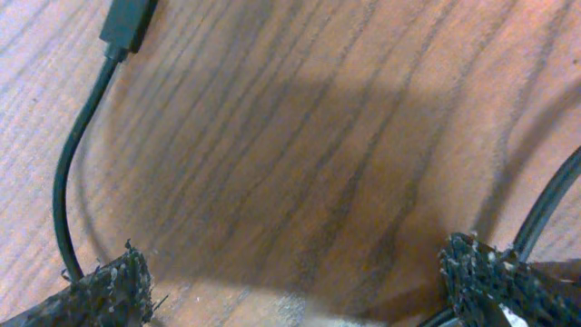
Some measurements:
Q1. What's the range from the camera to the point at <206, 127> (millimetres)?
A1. Looks like 120 millimetres.

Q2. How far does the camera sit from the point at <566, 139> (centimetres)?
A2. The depth is 9.4 centimetres.

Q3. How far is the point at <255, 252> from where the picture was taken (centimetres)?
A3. 11.3 centimetres or so.

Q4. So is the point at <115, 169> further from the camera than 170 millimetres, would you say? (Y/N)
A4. N

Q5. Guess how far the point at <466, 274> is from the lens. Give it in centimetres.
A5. Roughly 8.2 centimetres from the viewpoint.

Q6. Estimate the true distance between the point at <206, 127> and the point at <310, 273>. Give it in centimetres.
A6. That's roughly 7.0 centimetres.

